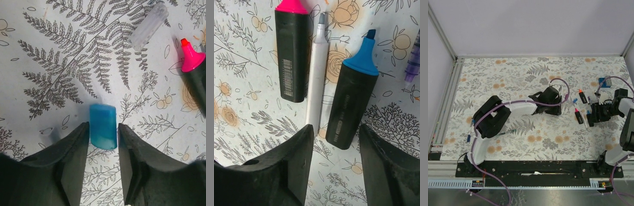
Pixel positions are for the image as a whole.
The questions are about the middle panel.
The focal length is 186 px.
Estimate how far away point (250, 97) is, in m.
0.207
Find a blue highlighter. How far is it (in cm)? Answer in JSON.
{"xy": [353, 99], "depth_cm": 13.6}
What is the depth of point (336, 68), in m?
0.149
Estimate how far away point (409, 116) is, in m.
0.138
